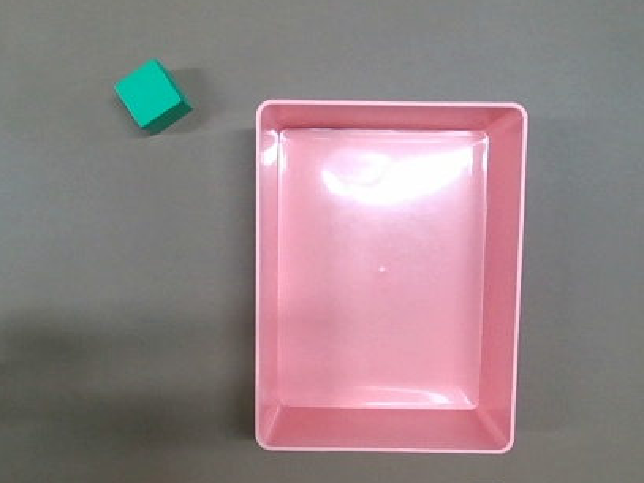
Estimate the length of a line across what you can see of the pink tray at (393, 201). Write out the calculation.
Real span ~ 32.5 cm
Edge pixels: (387, 449), (391, 103)
Apparent span = sqrt((391 - 387)**2 + (449 - 103)**2) = 346 px
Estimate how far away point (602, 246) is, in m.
0.64
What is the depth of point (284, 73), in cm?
63.1
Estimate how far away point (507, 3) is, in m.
0.62
